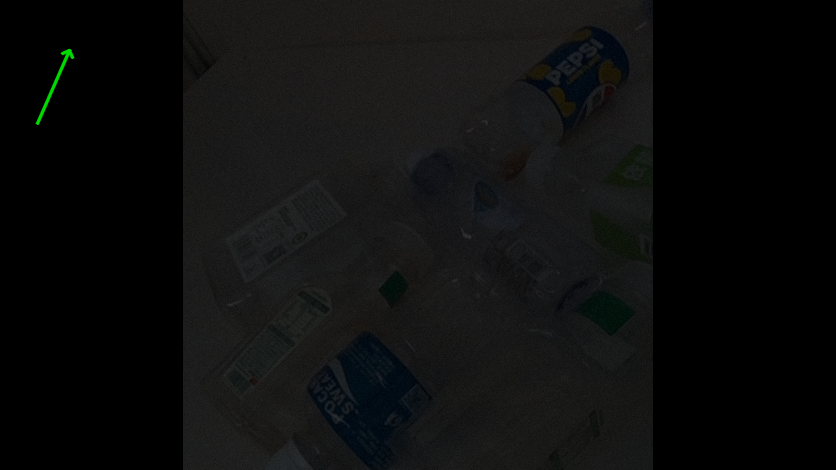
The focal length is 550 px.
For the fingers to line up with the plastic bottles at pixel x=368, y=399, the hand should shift 2.2 centimetres to the left.
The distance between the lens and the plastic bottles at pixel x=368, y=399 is 27.4 centimetres.
